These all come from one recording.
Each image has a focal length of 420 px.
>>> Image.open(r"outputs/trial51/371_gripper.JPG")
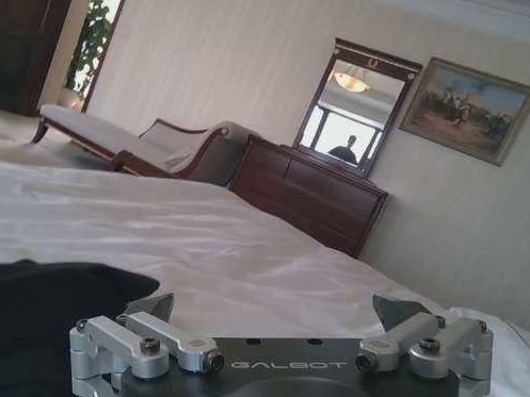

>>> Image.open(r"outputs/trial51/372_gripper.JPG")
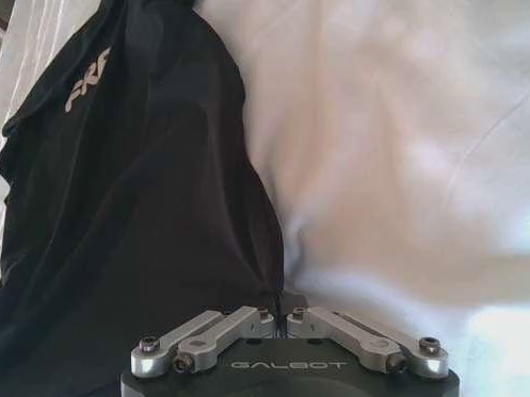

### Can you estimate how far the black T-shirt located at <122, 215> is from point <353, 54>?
0.8 feet

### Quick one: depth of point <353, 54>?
0.9 feet

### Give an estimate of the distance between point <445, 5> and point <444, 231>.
0.4 feet

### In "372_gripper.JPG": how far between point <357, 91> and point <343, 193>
0.2 feet

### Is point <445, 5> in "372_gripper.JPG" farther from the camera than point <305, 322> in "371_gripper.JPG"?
No

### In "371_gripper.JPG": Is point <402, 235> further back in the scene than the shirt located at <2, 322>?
Yes

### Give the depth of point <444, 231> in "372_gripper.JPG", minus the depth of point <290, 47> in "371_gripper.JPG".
-11.7 feet

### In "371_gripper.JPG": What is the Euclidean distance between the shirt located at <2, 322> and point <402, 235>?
10.9 feet

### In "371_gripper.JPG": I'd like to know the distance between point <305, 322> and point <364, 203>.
7.8 feet

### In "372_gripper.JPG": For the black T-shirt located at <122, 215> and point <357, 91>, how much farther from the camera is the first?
0.4 feet

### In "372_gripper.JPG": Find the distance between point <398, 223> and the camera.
0.7 feet

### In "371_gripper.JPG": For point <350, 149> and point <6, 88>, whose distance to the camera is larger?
Point <6, 88>

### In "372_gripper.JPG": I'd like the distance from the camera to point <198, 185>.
1.0 feet

